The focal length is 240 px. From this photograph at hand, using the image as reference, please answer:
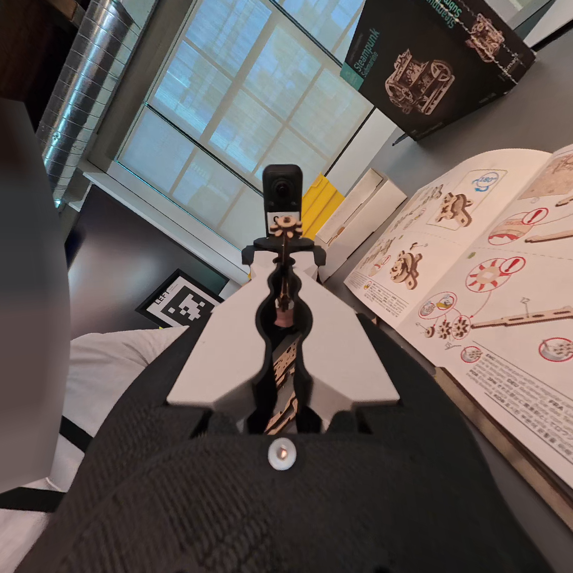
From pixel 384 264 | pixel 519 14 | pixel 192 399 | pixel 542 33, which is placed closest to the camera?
pixel 192 399

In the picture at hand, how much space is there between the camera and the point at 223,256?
3019 millimetres

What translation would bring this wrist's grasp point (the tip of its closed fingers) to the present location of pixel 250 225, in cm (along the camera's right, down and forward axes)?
(-44.9, -75.6, 286.2)

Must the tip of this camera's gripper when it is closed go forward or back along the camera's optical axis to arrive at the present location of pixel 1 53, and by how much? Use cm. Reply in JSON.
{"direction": "forward", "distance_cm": 171.8}

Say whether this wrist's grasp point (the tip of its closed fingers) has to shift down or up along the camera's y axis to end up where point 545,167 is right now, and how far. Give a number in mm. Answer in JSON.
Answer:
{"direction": "up", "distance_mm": 56}

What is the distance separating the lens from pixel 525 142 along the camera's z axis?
0.173 metres

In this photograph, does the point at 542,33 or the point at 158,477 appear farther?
the point at 542,33

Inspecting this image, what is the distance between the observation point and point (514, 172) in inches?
6.09

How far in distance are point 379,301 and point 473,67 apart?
0.264 metres

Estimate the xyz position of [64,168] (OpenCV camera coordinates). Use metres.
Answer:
(-2.003, -1.060, 2.164)

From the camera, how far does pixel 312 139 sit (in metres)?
2.745

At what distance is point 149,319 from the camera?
34.27 inches

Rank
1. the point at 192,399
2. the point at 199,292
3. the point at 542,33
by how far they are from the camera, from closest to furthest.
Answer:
1. the point at 192,399
2. the point at 542,33
3. the point at 199,292

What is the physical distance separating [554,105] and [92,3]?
9.858ft

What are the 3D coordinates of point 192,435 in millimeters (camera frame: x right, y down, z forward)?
(-22, 35, 57)

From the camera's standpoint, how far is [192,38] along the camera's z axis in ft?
8.182

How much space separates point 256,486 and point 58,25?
3.658 metres

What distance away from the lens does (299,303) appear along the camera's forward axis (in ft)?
0.332

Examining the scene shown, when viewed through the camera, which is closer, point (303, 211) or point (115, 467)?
point (115, 467)

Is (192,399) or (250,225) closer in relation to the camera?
(192,399)

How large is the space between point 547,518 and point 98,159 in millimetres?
3756

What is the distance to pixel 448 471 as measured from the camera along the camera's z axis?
51mm

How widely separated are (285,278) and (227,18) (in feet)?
11.891

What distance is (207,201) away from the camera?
294.4 centimetres

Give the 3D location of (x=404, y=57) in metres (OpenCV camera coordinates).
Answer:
(0.138, -0.268, 0.281)

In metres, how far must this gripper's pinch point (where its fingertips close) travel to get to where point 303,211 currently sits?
0.406

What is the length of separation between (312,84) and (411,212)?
3.168m
